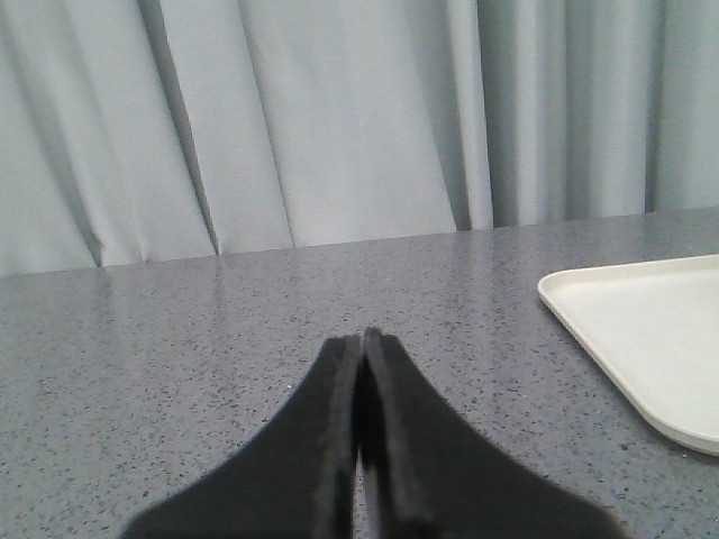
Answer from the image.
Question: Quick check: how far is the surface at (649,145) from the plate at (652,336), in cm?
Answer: roughly 37.4 centimetres

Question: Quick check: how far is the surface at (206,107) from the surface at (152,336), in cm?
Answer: roughly 26.1 centimetres

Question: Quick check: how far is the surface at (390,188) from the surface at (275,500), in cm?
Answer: roughly 57.3 centimetres

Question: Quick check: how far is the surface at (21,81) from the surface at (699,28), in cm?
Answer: roughly 73.3 centimetres

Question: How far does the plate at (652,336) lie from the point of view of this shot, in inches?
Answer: Around 13.7 inches.

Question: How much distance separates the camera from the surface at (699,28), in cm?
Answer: It's about 60.1 centimetres away.

